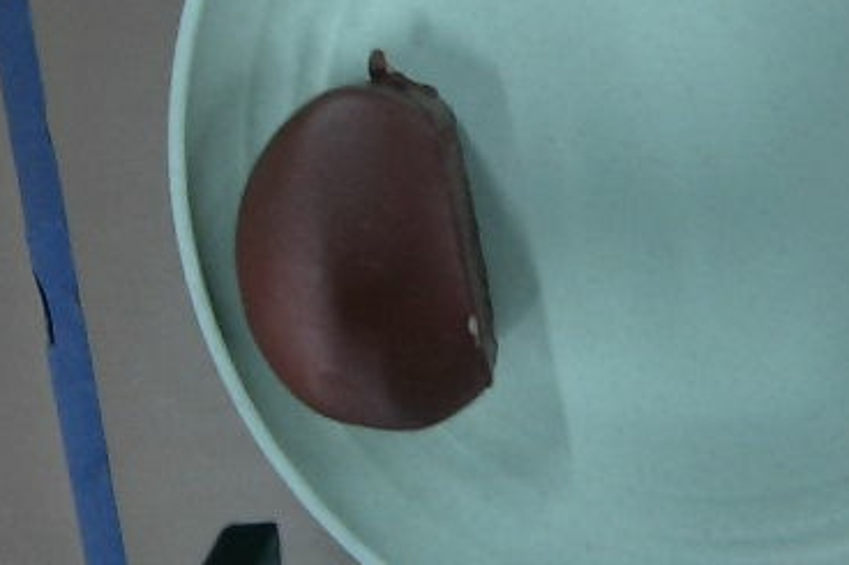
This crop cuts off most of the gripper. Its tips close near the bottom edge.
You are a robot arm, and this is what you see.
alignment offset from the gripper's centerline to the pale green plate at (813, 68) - right by 4.3cm and up by 7.1cm
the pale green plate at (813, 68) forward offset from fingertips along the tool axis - 4.7cm
